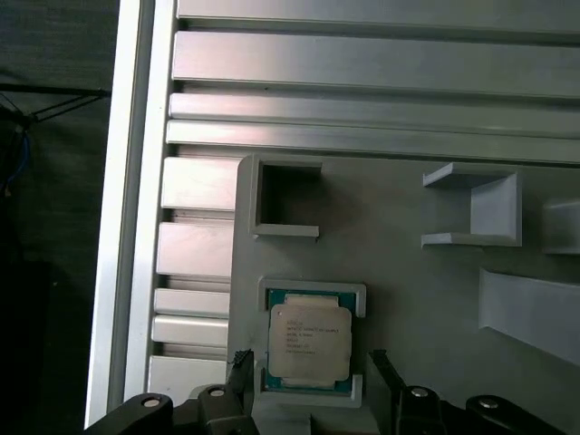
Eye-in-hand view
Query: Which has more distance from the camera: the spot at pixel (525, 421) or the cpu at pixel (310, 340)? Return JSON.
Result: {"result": "cpu at pixel (310, 340)"}
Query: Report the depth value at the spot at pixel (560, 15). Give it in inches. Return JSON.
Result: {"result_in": 8.4}
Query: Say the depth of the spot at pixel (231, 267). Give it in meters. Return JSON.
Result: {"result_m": 0.207}
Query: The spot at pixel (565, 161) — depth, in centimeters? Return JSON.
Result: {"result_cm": 21.0}
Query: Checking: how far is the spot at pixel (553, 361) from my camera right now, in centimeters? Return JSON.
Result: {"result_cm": 19.8}
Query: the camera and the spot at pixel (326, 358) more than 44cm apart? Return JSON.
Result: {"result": false}
